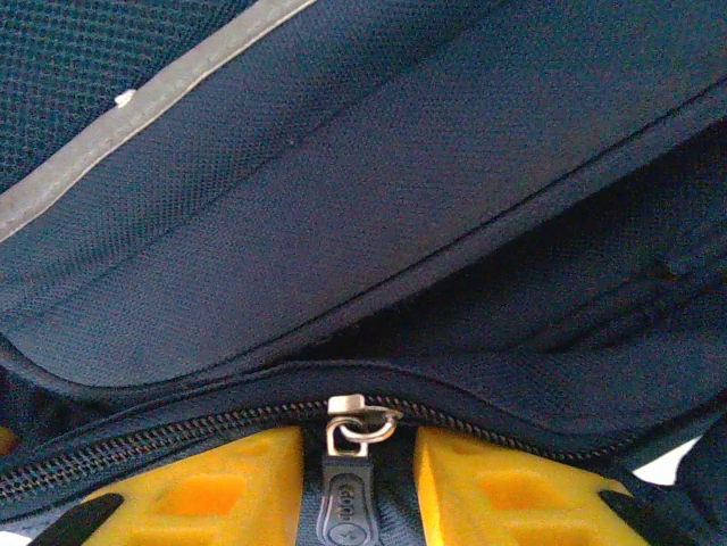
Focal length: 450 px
Prompt: Give me the depth of pixel <427, 421>. In inches, please. Leave out the unit.
Response: 3

Prompt: distance from pixel <334, 486> to pixel <143, 193>? In inches, please. Leave out the unit.
Response: 3

Prompt: pixel <613, 246> further than 8 inches from cam
Response: No

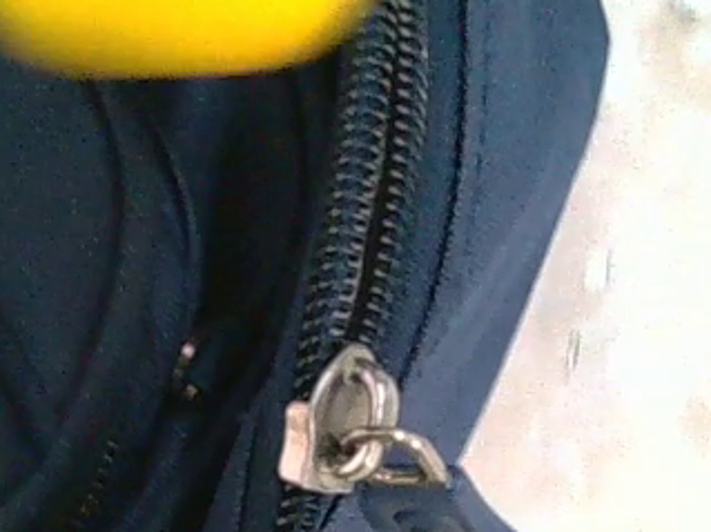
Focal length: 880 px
Prompt: Give me the depth of pixel <337, 388>. In inches, please. Leave out the unit.
Response: 3

Prompt: distance from pixel <435, 56> to pixel <611, 437>? In inches, please. Leave out the unit.
Response: 4

Prompt: pixel <611, 437> further than 3.7 inches from cam
Response: Yes

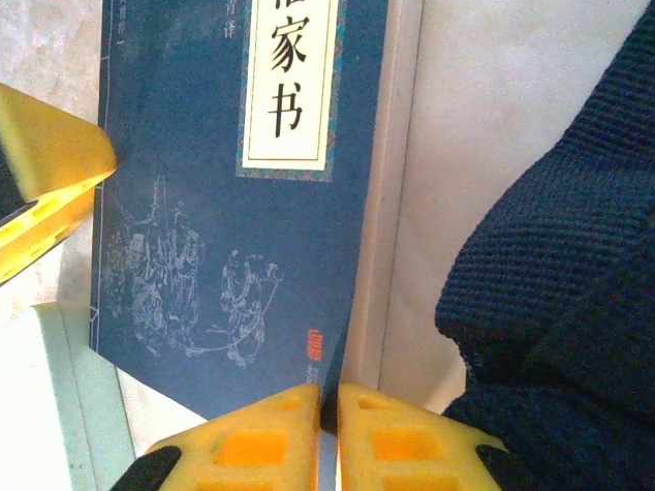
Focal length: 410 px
Prompt: Give me the depth of pixel <461, 278>. In inches, please. Leave out the unit.
Response: 3

Prompt: distance from pixel <67, 269> to pixel <331, 287>? In inches, please. Leave out the unit.
Response: 7

Prompt: pixel <250, 271> further than 9 inches from cam
Response: No

